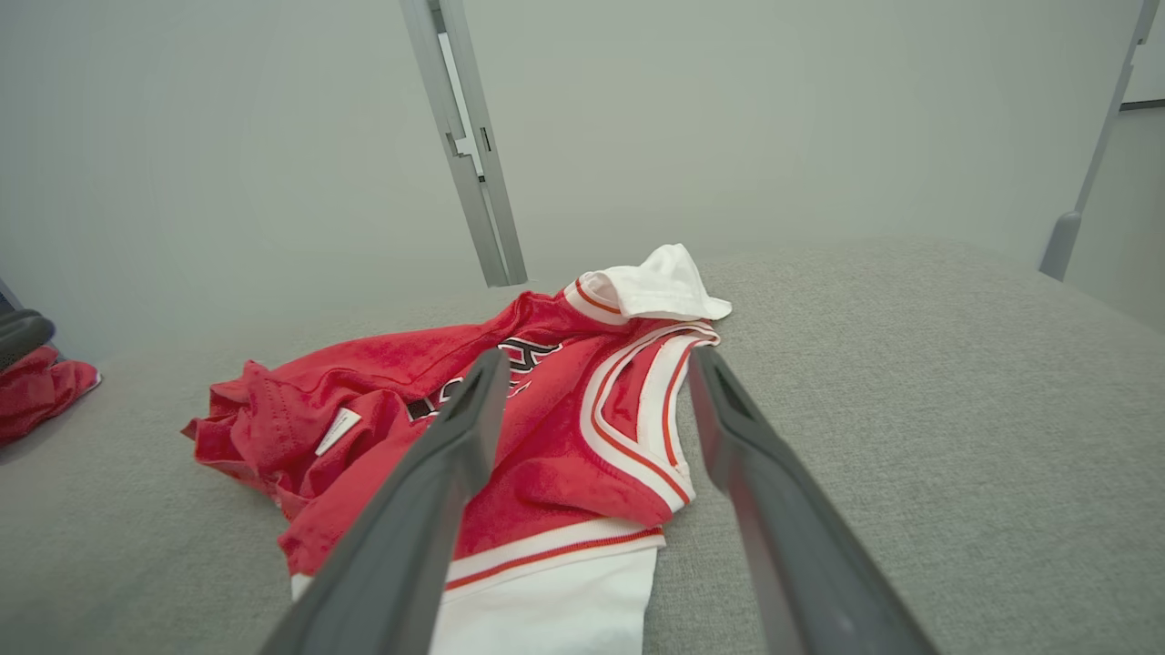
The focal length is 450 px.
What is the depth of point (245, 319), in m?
0.855
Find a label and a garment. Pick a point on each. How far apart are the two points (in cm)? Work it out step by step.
Label: pixel (346, 419), depth ≈ 23.0 cm
Garment: pixel (580, 497), depth ≈ 21.2 cm
Offset in the image plane ≈ 12.5 cm
Depth offset = 23.0 - 21.2 = 1.8 cm
Total distance = √(offset in the image plane² + depth offset²) = √(12.5² + 1.8²) = 12.6 cm
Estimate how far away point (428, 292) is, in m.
0.814
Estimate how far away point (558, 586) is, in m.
0.191
